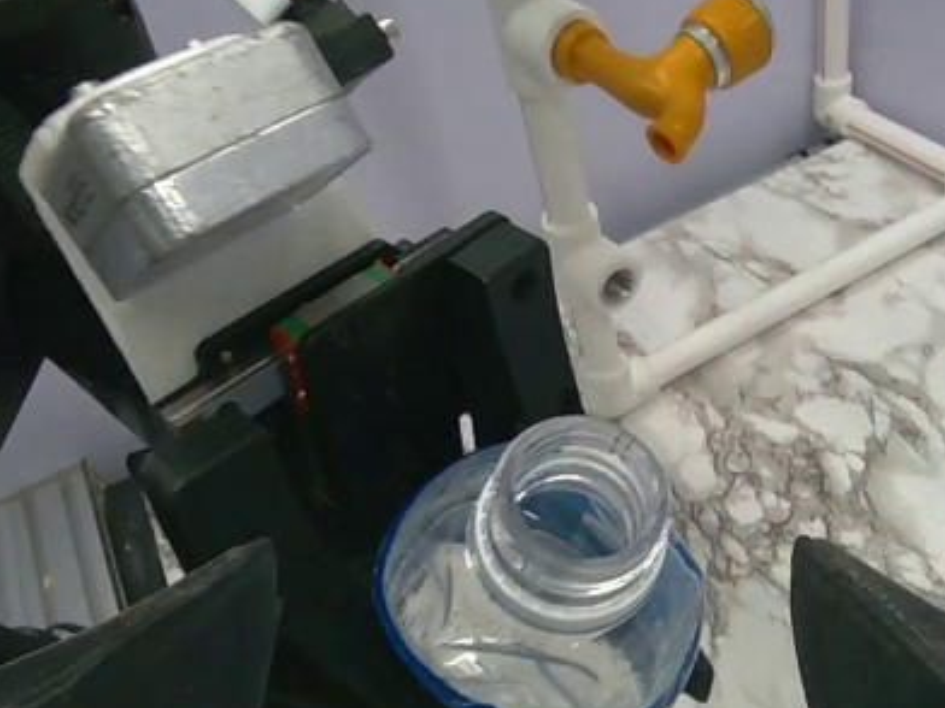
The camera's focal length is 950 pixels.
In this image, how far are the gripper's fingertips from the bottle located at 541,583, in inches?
0.3
